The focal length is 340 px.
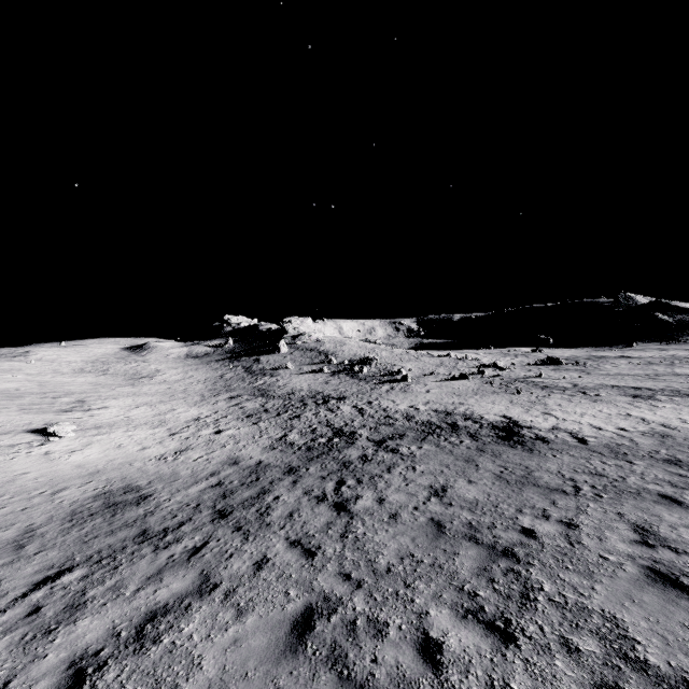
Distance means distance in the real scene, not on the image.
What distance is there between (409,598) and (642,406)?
82.4 ft

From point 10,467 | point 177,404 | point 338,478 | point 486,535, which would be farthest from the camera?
point 177,404

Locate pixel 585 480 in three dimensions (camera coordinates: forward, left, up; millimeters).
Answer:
(10344, -7224, -4089)

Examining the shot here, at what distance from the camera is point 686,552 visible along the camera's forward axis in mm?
6270

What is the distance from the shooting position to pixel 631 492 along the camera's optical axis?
916 centimetres

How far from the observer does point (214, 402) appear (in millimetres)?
38719

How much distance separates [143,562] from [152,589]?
1465mm

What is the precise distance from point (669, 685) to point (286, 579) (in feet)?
18.2

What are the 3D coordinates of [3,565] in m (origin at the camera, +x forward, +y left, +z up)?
(8.31, 8.22, -5.34)

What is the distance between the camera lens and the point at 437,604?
5500mm

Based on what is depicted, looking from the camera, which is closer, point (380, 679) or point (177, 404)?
point (380, 679)

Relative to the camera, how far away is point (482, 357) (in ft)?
235

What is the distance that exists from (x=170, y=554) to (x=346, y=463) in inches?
320

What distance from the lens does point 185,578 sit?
707 centimetres

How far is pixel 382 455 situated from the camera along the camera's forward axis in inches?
621

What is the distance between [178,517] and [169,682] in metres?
7.01

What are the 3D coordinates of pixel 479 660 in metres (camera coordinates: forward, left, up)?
(4.32, -1.70, -3.97)

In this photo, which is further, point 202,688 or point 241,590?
point 241,590

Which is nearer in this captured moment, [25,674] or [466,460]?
[25,674]

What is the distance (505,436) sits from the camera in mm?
17266

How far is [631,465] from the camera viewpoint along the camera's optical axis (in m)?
11.5

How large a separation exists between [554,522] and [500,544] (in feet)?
5.71

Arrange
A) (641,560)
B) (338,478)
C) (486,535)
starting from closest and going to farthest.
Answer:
1. (641,560)
2. (486,535)
3. (338,478)
